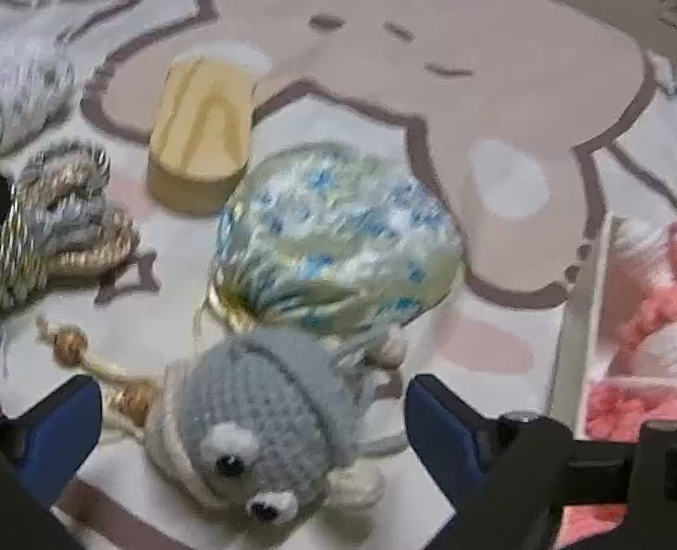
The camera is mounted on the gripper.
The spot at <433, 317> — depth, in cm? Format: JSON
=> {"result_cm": 25}
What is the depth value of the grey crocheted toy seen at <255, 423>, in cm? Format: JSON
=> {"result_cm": 16}
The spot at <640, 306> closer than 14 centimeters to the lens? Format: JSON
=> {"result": false}
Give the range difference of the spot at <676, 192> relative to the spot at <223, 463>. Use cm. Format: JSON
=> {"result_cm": 18}
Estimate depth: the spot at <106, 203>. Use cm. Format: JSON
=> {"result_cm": 23}
